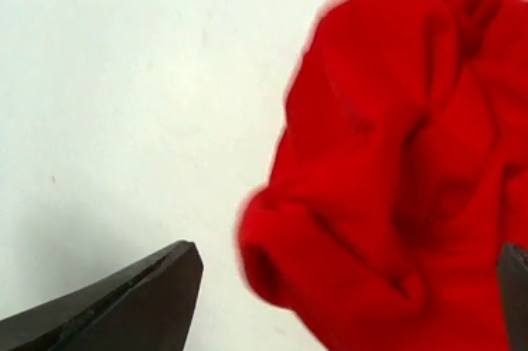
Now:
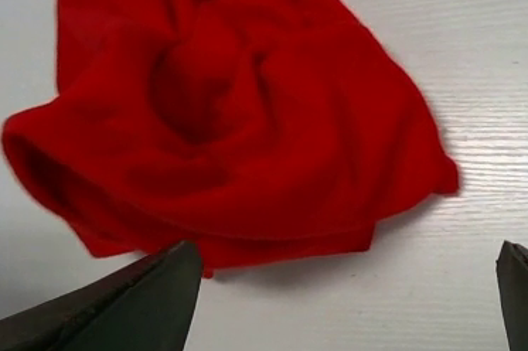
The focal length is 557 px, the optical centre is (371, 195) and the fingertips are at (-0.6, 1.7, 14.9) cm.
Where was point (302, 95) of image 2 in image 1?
out of view
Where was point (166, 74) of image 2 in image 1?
[409, 158]
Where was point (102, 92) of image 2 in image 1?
[347, 192]
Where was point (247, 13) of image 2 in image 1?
[508, 92]
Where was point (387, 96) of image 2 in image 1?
out of view
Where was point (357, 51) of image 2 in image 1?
out of view
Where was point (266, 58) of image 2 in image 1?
[518, 175]
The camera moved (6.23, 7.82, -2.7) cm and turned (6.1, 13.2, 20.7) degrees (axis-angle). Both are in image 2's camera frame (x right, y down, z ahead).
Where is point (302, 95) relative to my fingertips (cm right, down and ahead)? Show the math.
Match in image 1: out of view, so can't triangulate
Estimated depth ≈ 29.0 cm
Right of the camera = (x − centre x) × depth ÷ focal length = (302 − 371) × 29.0 ÷ 557 = -3.6 cm
Down from the camera = (y − centre y) × depth ÷ focal length = (95 − 195) × 29.0 ÷ 557 = -5.2 cm
From the fingertips = (right, down, depth) − fingertips = (-3.6, -5.2, 29.0) − (-0.6, 1.7, 14.9) = (-3.0, -6.9, 14.1) cm
Between the fingers? no
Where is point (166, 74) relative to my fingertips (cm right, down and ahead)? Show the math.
Match in image 1: (409, 158)
Lens distortion: small
Without the rotation = (409, 158) rotated by (-6.1, -13.2, -20.7) degrees = (277, 228)
Shift in y = 228 − 74 = 154 px
Pixels from centre = 228 − 195 = 33 px
Depth = (focal length × move down − pixels from centre × move ahead) ÷ shift = (557 × 7.82 − 33 × (-2.7)) ÷ 154 = (4355.74 − (-89.1)) ÷ 154 = 4444.84 ÷ 154 = 28.9 cm
Right of the camera = (x − centre x) × depth ÷ focal length = (166 − 371) × 28.9 ÷ 557 = -10.6 cm
Down from the camera = (y − centre y) × depth ÷ focal length = (74 − 195) × 28.9 ÷ 557 = -6.3 cm
From the fingertips = (right, down, depth) − fingertips = (-10.6, -6.3, 28.9) − (-0.6, 1.7, 14.9) = (-10.0, -8.0, 14.0) cm
Between the fingers? no
